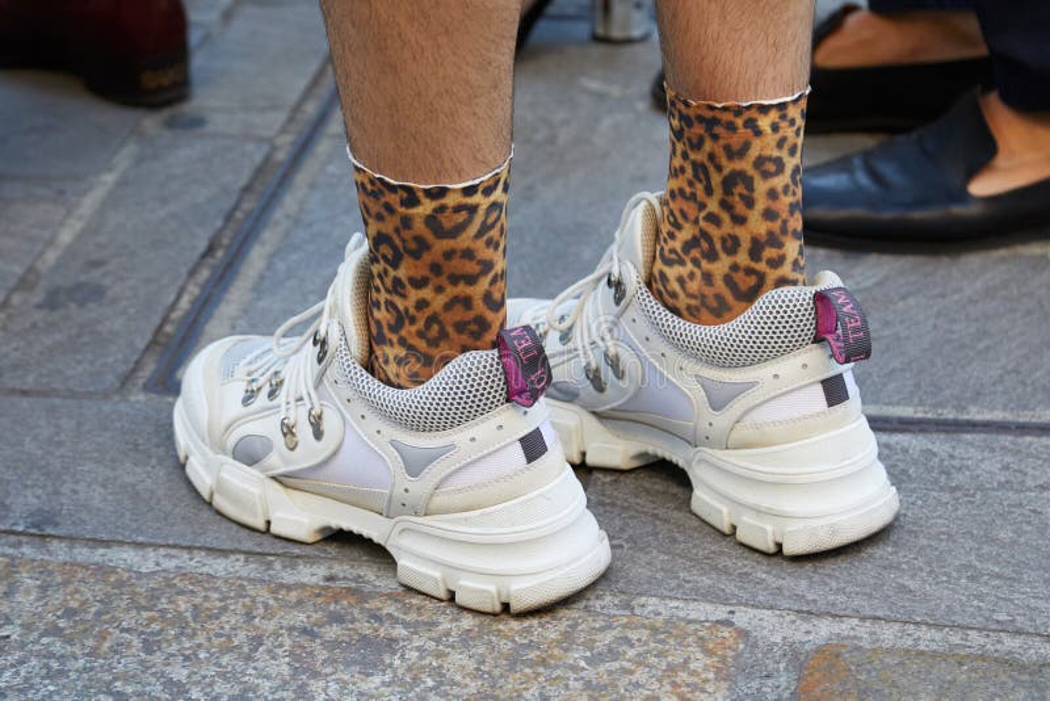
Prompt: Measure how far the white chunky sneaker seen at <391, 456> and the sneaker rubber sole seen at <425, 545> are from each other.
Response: 0.2 feet

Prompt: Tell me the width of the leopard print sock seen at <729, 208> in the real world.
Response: 0.3 feet

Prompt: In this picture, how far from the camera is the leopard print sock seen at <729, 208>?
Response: 4.0 feet

